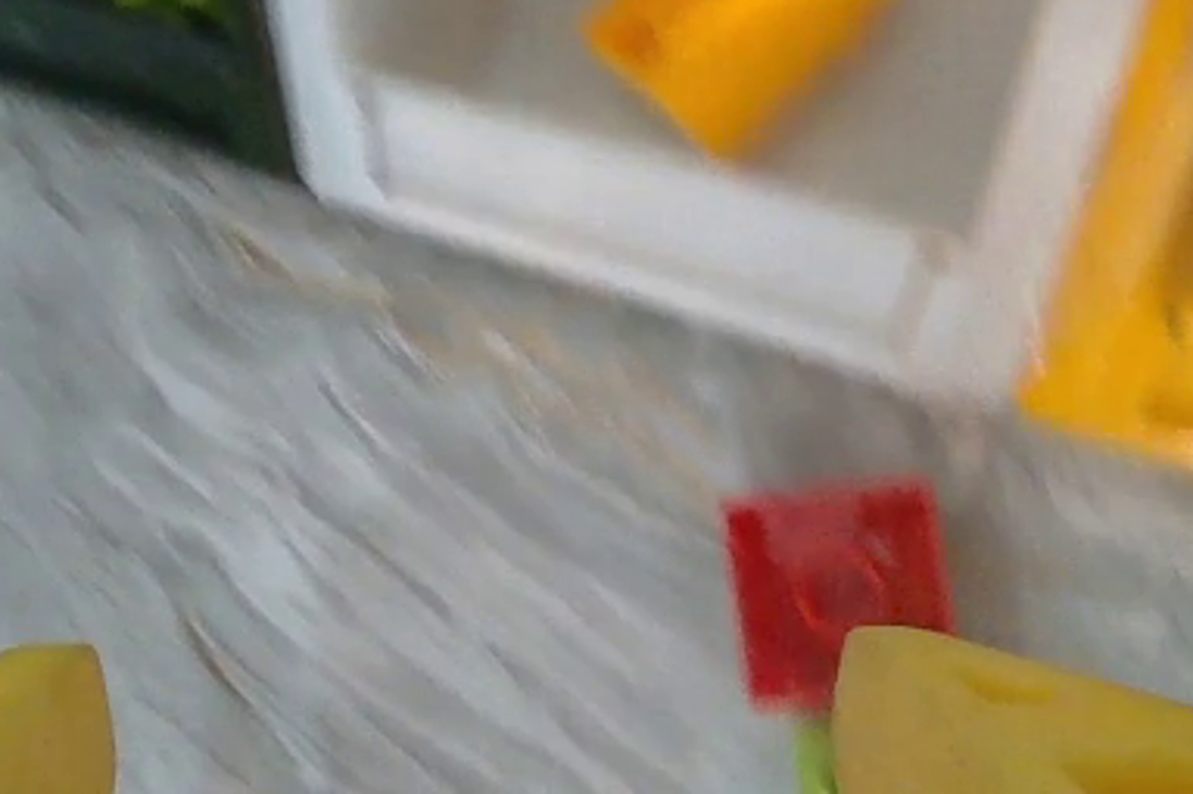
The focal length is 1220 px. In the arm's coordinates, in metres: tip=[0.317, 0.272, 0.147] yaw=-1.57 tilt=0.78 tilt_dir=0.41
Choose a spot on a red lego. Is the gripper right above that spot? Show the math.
Red lego: at (833, 562)
Spot straight below the gripper: (722, 621)
Gap right in the image ≈ 0.017 m
Gap up in the image ≈ 0.009 m
Image right, in the arm's axes = (cos(yaw), sin(yaw)) = (cos(-1.57), sin(-1.57)) = (0.001, -1.000)
Image up, in the arm's axes = (-sin(yaw), cos(yaw)) = (1.000, 0.001)
Move = gap right × image right + gap up × image up = 0.017 × (0.001, -1.000) + 0.009 × (1.000, 0.001) = (0.009, -0.017) m
Goal = tip + move = (0.317, 0.272) + (0.009, -0.017) = (0.326, 0.255) m
Length of the move = √(0.009² + (-0.017)²) = 0.019 m
Lined up (within 0.02 m)? 0.019 < 0.02, so yes
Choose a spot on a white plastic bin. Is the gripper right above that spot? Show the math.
White plastic bin: at (886, 247)
Spot straight below the gripper: (722, 621)
Gap right in the image ≈ 0.030 m
Gap up in the image ≈ 0.052 m
Image right, in the arm's axes = (cos(yaw), sin(yaw)) = (cos(-1.57), sin(-1.57)) = (0.001, -1.000)
Image up, in the arm's axes = (-sin(yaw), cos(yaw)) = (1.000, 0.001)
Move = gap right × image right + gap up × image up = 0.030 × (0.001, -1.000) + 0.052 × (1.000, 0.001) = (0.052, -0.030) m
Goal = tip + move = (0.317, 0.272) + (0.052, -0.030) = (0.369, 0.242) m
Length of the move = √(0.052² + (-0.030)²) = 0.060 m
Lined up (within 0.02 m)? 0.060 ≥ 0.02, so no
